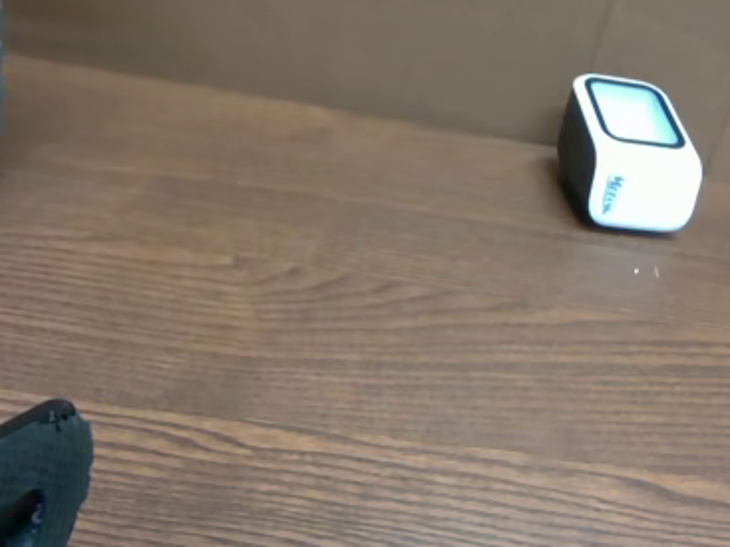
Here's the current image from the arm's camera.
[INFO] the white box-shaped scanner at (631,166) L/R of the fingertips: Right
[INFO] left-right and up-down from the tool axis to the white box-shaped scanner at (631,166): 15 cm to the right, 11 cm down
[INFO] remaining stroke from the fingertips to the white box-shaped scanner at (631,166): 37 cm
